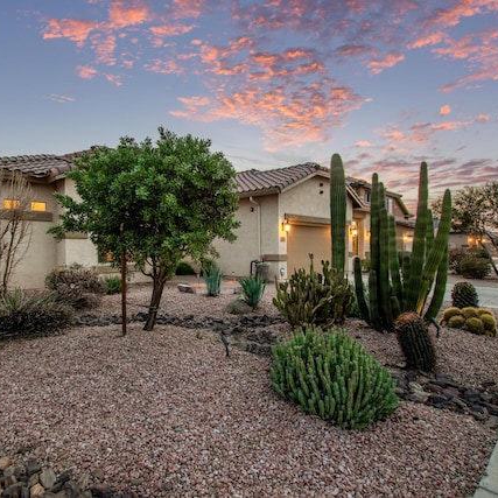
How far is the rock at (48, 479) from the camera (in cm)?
244.9
